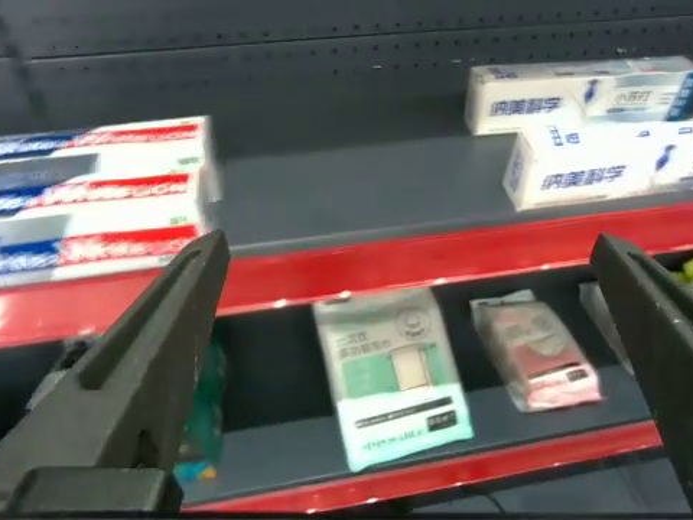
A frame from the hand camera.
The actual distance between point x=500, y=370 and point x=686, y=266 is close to 430 mm.
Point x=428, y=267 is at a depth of 358 mm.
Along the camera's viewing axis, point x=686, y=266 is 820 mm out.
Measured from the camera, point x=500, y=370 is 713 mm away.
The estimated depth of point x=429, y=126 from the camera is 472 mm.
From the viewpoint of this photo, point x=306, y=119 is 491 mm away.
